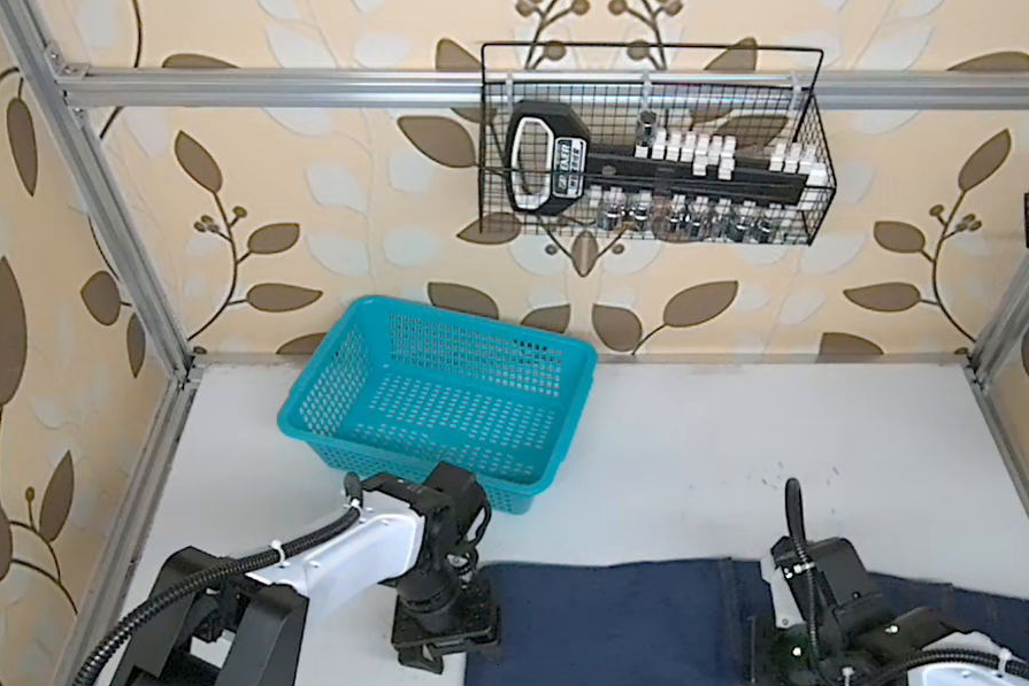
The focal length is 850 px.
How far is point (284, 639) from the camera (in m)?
0.494
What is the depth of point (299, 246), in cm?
111.5
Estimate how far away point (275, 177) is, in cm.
103.3
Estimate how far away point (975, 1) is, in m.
0.874
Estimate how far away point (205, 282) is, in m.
1.166
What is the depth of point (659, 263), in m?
1.140
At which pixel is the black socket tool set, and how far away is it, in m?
(654, 180), 0.860 m
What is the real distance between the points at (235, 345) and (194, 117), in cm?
36.3
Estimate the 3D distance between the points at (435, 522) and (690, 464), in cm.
51.1
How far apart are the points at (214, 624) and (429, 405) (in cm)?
66.7
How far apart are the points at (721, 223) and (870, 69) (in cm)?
24.7
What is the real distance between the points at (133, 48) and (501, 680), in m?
0.789
